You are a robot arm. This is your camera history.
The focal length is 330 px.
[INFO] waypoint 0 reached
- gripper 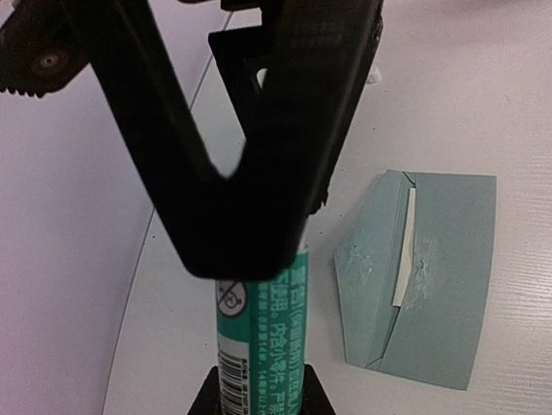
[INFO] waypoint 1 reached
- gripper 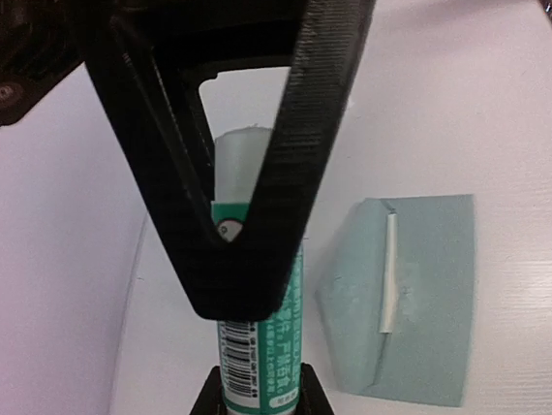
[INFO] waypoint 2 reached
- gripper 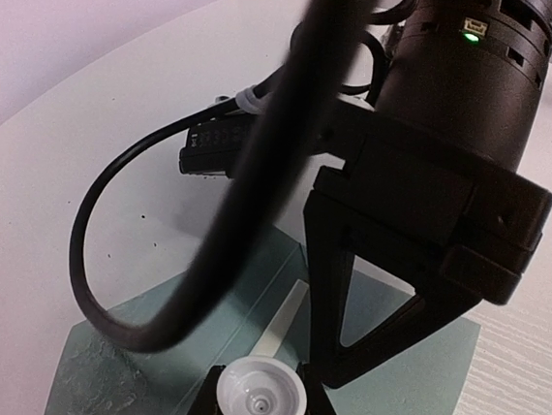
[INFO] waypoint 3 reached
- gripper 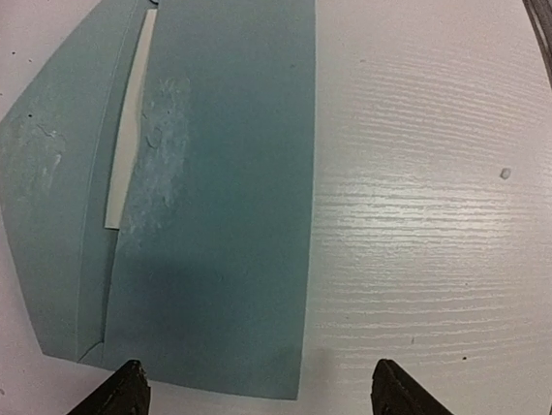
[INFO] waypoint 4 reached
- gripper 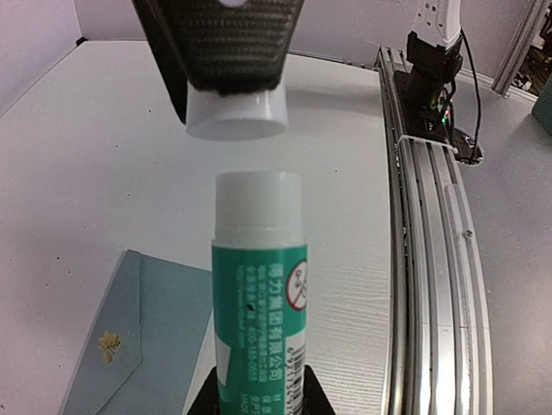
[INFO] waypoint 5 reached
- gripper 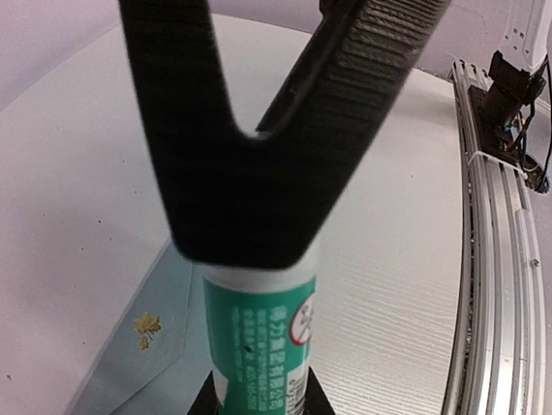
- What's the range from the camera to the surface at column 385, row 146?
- 41.4 centimetres
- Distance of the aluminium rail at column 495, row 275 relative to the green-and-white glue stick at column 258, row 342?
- 35.5 centimetres
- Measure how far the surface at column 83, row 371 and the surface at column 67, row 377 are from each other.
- 1.7 centimetres
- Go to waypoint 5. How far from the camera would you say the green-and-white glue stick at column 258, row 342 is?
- 5.1 centimetres
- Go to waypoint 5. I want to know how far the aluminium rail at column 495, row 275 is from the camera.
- 30.3 centimetres
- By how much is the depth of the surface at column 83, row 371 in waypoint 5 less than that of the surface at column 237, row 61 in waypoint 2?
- 13.2 centimetres
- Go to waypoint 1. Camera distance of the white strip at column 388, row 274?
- 33.7 centimetres
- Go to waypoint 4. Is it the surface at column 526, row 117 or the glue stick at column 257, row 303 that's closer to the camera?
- the glue stick at column 257, row 303
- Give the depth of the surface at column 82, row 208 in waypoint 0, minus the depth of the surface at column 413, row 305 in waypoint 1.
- 17.0 centimetres
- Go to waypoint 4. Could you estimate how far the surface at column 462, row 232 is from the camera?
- 37.2 centimetres
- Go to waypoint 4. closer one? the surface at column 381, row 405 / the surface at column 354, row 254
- the surface at column 381, row 405
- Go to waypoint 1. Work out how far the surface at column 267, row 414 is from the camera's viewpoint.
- 6.0 centimetres
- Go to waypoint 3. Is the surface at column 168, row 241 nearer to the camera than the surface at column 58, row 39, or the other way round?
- the surface at column 168, row 241
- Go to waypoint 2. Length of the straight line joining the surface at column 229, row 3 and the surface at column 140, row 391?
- 63.6 centimetres
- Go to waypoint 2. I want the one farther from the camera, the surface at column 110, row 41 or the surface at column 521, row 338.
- the surface at column 110, row 41
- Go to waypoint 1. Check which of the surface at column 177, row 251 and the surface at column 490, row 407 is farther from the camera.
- the surface at column 490, row 407
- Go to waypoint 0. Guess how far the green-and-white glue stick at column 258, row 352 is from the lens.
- 5.9 centimetres
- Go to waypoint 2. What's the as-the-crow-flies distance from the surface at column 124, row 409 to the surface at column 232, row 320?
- 7.1 centimetres
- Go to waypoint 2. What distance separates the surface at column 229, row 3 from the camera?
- 54.7 centimetres
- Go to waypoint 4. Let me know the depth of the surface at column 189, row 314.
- 29.9 centimetres
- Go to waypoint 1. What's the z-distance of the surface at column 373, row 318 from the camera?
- 32.8 centimetres
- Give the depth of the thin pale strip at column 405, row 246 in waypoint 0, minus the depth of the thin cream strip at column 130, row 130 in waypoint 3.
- 18.1 centimetres
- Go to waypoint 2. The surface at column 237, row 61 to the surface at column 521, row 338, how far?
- 36.4 centimetres
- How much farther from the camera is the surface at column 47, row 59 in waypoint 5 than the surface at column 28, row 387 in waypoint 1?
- 11.7 centimetres
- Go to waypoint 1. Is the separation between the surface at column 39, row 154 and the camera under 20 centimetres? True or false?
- false
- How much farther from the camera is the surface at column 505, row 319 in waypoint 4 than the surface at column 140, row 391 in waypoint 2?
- 17.4 centimetres
